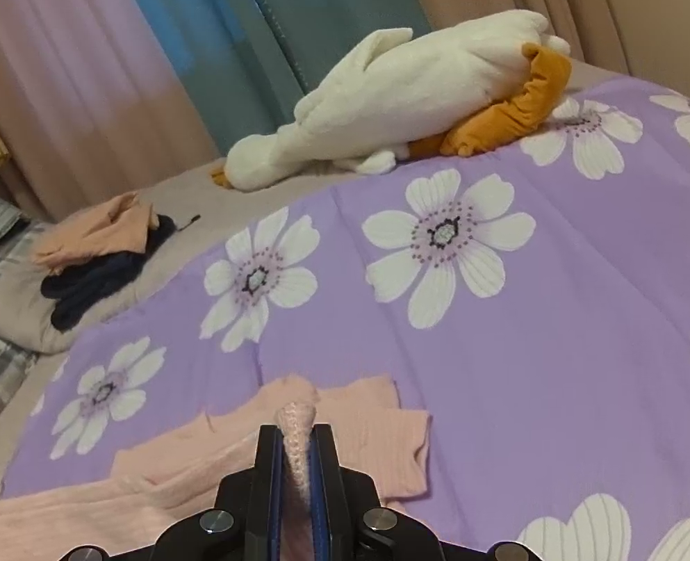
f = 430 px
**Determine whether the surface at <145, 403> is located at a distance greater than 1 metre from the camera. Return a boolean.**
False

**At what distance from the camera does the surface at <610, 492> appear, in metres?**
About 0.233 metres

**What distance is the surface at <438, 93> from the camera at, in metres?**
About 0.605 metres

**The surface at <420, 247> is how far from the camera, in metres?**
About 0.546 metres

**What's the camera depth reading for the surface at <498, 298>, in metres?**
About 0.433 metres

**Please report the distance between the lens and the surface at <199, 328>. (in metres)**
About 0.654 metres

**the depth at the surface at <78, 225>, in metres?**
About 0.792 metres

**Using depth, how far is the surface at <420, 247> from the surface at <145, 403>, in metres?**
About 0.434 metres

